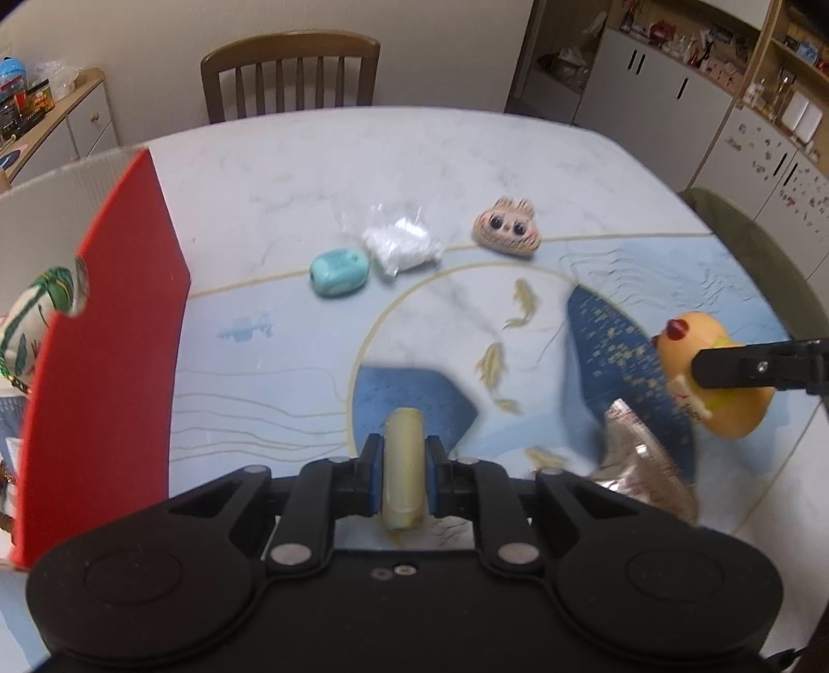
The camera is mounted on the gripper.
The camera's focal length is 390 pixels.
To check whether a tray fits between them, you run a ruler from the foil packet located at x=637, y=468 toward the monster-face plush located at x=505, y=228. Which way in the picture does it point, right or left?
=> Left.
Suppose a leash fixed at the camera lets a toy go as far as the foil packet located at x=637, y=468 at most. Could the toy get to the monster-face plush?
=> No.
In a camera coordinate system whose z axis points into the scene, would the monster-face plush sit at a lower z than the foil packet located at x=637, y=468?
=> No.
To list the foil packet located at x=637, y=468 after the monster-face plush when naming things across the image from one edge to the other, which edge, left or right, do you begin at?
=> Left.
